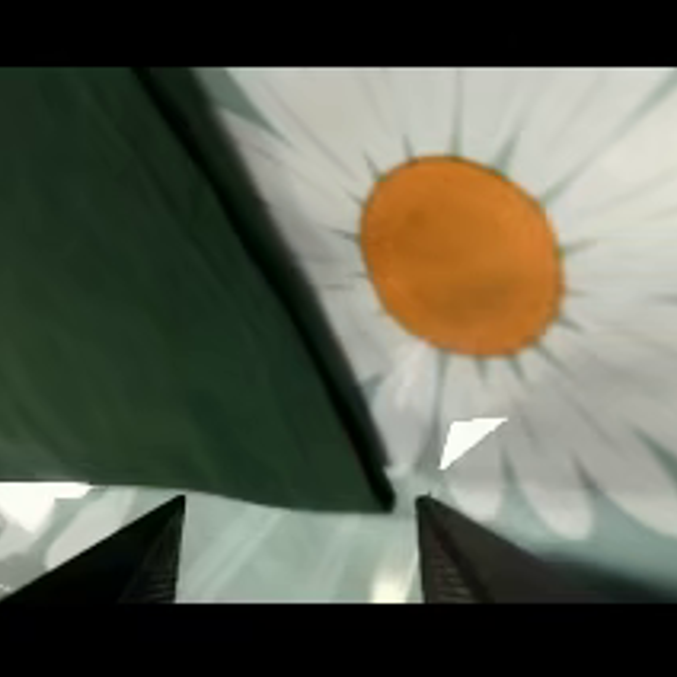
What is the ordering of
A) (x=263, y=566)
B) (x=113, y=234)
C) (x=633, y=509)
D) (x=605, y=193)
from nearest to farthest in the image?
(x=605, y=193), (x=633, y=509), (x=113, y=234), (x=263, y=566)

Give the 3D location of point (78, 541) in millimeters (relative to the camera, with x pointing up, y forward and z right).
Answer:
(-91, 317, -116)

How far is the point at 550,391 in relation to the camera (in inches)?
5.29

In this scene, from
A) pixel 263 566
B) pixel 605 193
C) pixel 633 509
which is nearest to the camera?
pixel 605 193

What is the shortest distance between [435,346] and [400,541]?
6.8 cm

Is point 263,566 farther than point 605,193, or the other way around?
point 263,566

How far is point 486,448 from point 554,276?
4.4 centimetres

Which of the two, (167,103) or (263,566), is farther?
(263,566)

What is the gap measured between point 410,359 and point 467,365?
0.041ft

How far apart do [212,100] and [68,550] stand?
0.26 metres

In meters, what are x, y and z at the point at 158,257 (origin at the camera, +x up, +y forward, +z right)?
(0.019, 0.172, -0.043)

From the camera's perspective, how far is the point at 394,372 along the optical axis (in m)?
0.15

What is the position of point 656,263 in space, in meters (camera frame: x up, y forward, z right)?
(0.011, 0.113, 0.047)

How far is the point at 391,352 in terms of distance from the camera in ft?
0.49

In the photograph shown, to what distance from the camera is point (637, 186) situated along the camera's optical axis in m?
0.11

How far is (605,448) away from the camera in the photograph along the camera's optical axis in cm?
13.5

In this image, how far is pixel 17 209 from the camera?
0.19 m

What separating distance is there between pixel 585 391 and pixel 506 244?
0.03 m

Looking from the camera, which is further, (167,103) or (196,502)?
(196,502)

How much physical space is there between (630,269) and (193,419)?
0.13 meters

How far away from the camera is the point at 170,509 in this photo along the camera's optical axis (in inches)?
7.04

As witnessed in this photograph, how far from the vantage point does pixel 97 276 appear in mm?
189

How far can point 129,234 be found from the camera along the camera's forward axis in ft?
0.57
